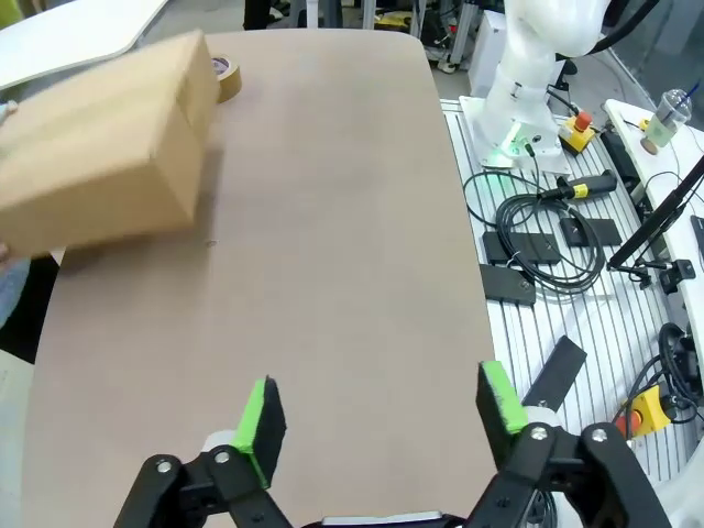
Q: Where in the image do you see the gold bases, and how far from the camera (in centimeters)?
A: Can't see any gold bases
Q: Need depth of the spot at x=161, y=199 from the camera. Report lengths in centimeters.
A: 35.1
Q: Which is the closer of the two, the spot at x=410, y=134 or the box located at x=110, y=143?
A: box located at x=110, y=143
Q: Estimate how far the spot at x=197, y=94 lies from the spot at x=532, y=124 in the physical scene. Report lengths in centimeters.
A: 66.8
